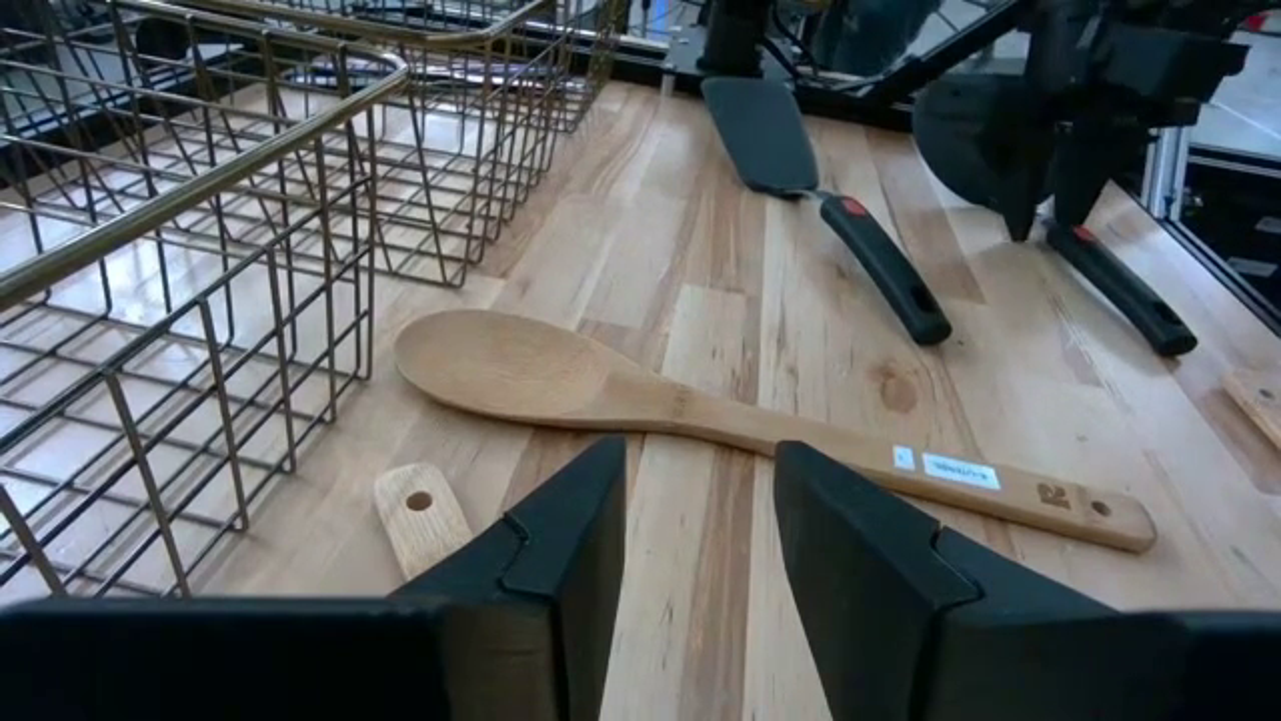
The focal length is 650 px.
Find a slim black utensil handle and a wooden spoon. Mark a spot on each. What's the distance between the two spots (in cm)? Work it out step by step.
Slim black utensil handle: pixel (891, 271), depth ≈ 36.3 cm
Wooden spoon: pixel (505, 367), depth ≈ 28.6 cm
Difference across the image ≈ 20.7 cm
Depth difference = 36.3 - 28.6 = 7.7 cm
Straight-line distance = √(difference across the image² + depth difference²) = √(20.7² + 7.7²) = 22.1 cm
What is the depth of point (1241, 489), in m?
0.293
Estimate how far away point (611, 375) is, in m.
0.289
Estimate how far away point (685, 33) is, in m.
0.718
